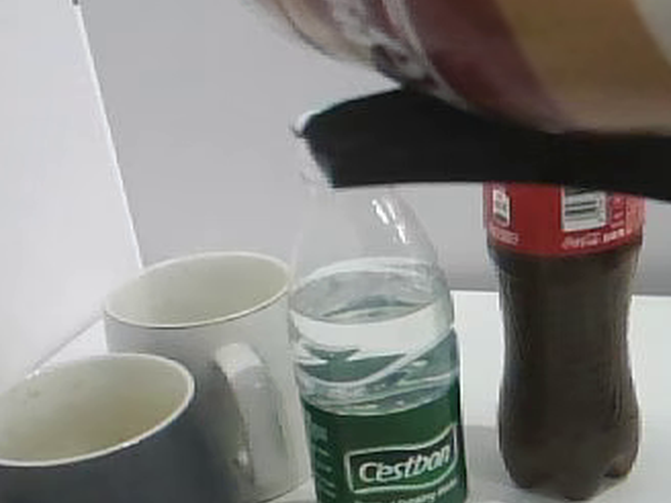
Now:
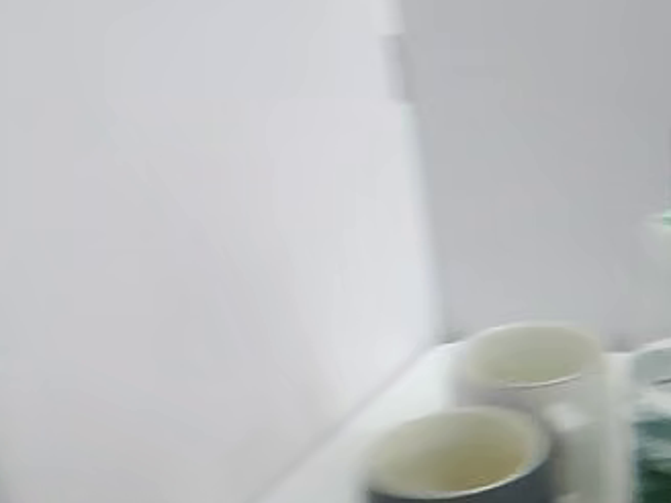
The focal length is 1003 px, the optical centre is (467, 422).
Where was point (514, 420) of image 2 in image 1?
[160, 364]
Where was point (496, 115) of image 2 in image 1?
[174, 22]
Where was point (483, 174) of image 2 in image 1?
[168, 92]
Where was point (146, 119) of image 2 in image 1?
out of view
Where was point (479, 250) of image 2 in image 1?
[174, 181]
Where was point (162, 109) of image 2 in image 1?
out of view
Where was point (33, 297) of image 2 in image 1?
out of view
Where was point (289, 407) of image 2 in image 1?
out of view
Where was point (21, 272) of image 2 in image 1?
out of view
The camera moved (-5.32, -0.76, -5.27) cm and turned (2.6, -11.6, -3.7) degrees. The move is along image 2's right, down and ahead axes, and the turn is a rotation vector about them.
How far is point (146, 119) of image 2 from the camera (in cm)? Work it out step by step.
In image 1: out of view, so can't triangulate
Depth ≈ 48.3 cm
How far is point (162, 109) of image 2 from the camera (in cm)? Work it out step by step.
In image 1: out of view, so can't triangulate
Depth ≈ 49.3 cm
